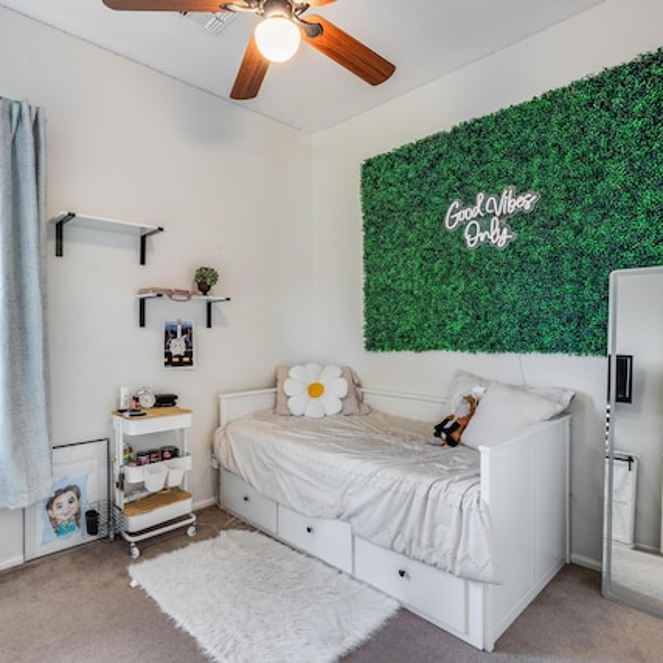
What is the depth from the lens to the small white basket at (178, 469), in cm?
264.3
